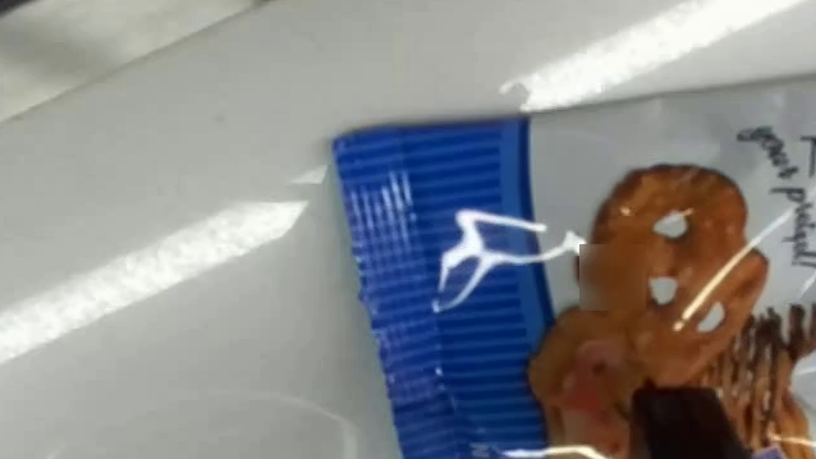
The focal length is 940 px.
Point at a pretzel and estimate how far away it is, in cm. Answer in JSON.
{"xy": [702, 257], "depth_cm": 18.6}
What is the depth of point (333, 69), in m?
0.18
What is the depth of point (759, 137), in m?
0.18
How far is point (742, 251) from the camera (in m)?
0.19
